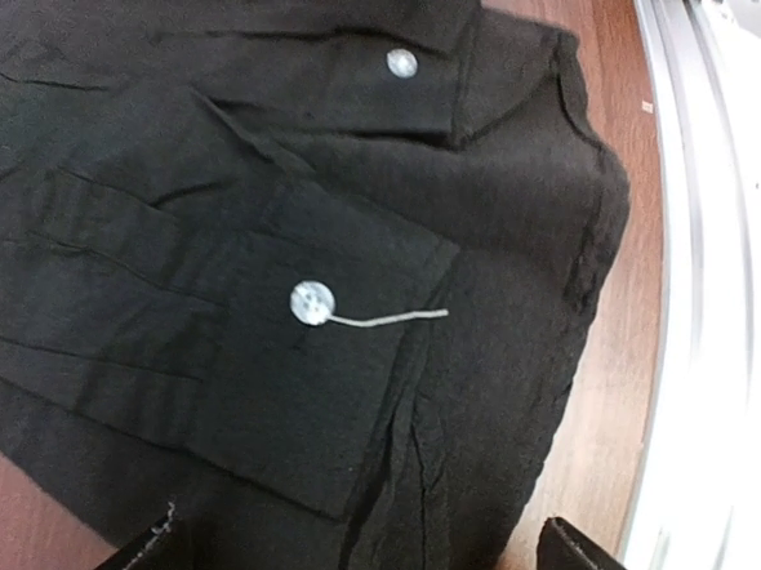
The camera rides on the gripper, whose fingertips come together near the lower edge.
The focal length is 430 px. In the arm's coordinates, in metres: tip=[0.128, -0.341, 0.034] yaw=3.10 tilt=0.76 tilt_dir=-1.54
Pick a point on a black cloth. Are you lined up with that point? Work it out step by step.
Black cloth: at (155, 164)
Going straight down, the gripper lands at: (367, 536)
Error right in the image ≈ -0.078 m
Error up in the image ≈ 0.122 m
Image right, in the arm's axes = (cos(yaw), sin(yaw)) = (cos(3.10), sin(3.10)) = (-0.999, 0.042)
Image up, in the arm's axes = (-sin(yaw), cos(yaw)) = (-0.042, -0.999)
Move = error right × image right + error up × image up = -0.078 × (-0.999, 0.042) + 0.122 × (-0.042, -0.999) = (0.073, -0.125) m
Goal = tip + move = (0.128, -0.341) + (0.073, -0.125) = (0.201, -0.466) m
Length of the move = √(0.073² + (-0.125)²) = 0.145 m
Lined up (within 0.02 m)? 0.145 ≥ 0.02, so no
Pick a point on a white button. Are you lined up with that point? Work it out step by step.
White button: at (312, 299)
Going straight down, the gripper lands at: (367, 536)
Error right in the image ≈ -0.015 m
Error up in the image ≈ 0.066 m
Image right, in the arm's axes = (cos(yaw), sin(yaw)) = (cos(3.10), sin(3.10)) = (-0.999, 0.042)
Image up, in the arm's axes = (-sin(yaw), cos(yaw)) = (-0.042, -0.999)
Move = error right × image right + error up × image up = -0.015 × (-0.999, 0.042) + 0.066 × (-0.042, -0.999) = (0.012, -0.067) m
Goal = tip + move = (0.128, -0.341) + (0.012, -0.067) = (0.140, -0.408) m
Length of the move = √(0.012² + (-0.067)²) = 0.068 m
Lined up (within 0.02 m)? 0.068 ≥ 0.02, so no
